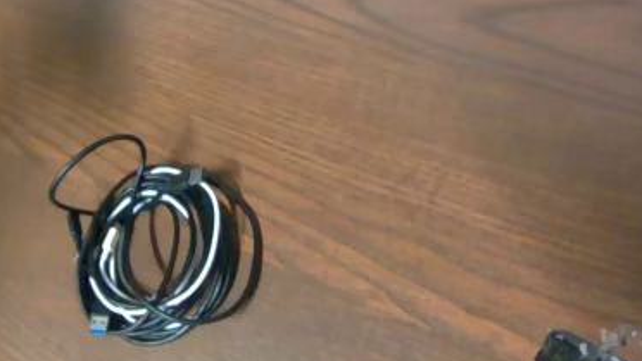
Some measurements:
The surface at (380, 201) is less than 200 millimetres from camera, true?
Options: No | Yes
No
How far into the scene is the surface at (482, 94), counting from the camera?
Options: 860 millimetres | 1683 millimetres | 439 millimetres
439 millimetres
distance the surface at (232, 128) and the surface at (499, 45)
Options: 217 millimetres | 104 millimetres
217 millimetres
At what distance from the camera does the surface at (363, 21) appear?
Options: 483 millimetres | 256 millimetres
483 millimetres
